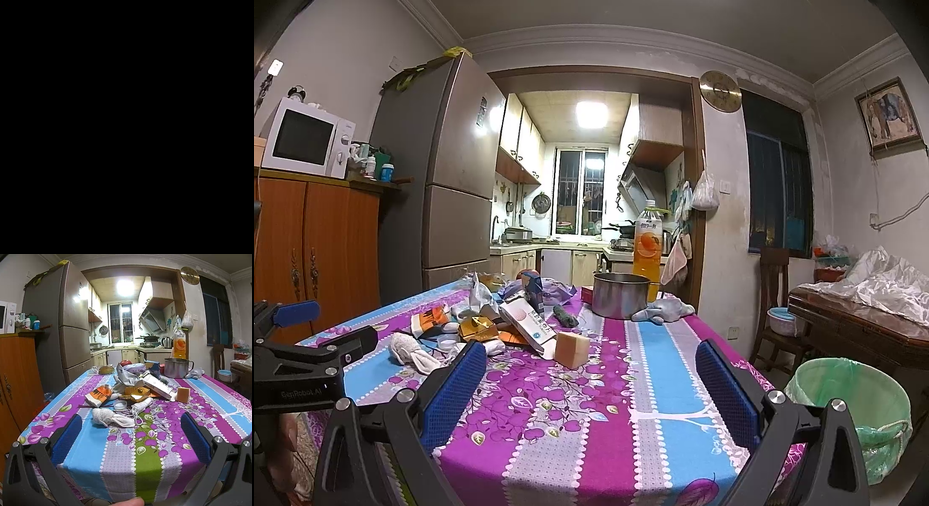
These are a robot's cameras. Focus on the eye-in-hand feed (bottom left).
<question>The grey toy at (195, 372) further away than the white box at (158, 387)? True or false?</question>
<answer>True.</answer>
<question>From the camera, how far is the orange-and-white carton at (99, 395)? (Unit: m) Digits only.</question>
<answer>0.379</answer>
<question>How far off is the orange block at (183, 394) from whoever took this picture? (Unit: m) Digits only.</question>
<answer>0.334</answer>
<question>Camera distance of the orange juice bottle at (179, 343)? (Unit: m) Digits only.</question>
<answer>0.670</answer>
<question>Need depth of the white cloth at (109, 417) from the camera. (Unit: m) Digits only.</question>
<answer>0.258</answer>
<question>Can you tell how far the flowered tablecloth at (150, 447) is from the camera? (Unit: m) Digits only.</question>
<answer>0.195</answer>
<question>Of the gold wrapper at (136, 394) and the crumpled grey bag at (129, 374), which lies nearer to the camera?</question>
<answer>gold wrapper</answer>
